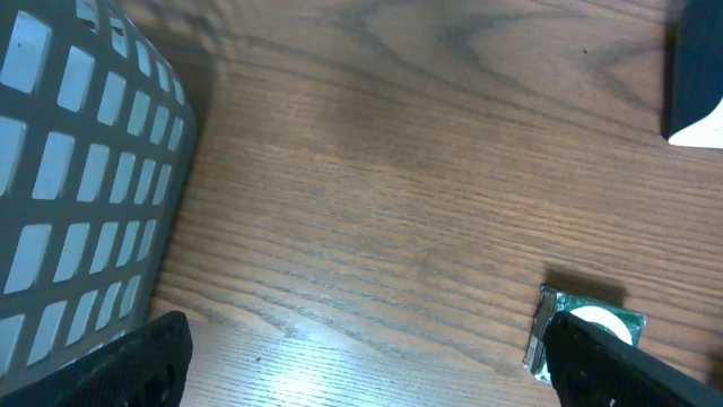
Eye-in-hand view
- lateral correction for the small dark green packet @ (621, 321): right
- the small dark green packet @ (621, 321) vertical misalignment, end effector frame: 0.11m down
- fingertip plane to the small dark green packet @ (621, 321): 0.12m
